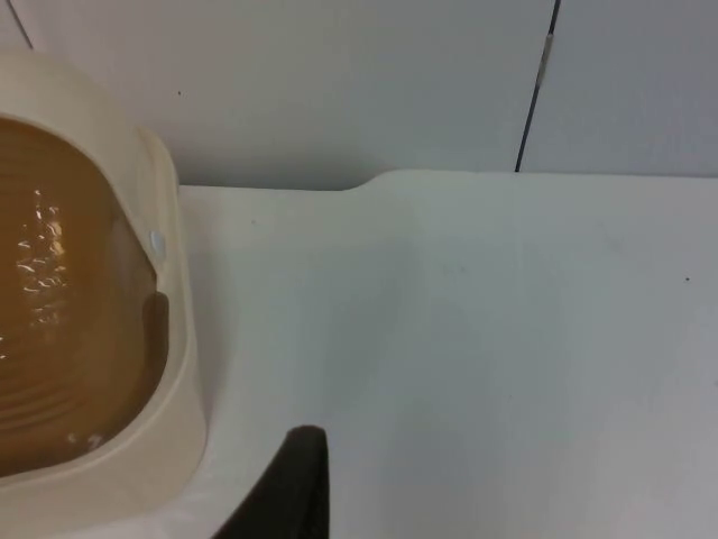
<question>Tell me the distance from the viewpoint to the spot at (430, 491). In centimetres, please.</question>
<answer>45.9 centimetres</answer>
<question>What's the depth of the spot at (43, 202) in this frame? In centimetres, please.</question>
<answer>32.6 centimetres</answer>
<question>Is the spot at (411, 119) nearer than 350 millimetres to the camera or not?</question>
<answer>no</answer>
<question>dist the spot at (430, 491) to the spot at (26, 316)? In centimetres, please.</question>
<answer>27.4 centimetres</answer>
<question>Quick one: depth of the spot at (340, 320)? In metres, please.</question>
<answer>0.539 metres</answer>
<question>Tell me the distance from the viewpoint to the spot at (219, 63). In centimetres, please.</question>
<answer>53.2 centimetres</answer>
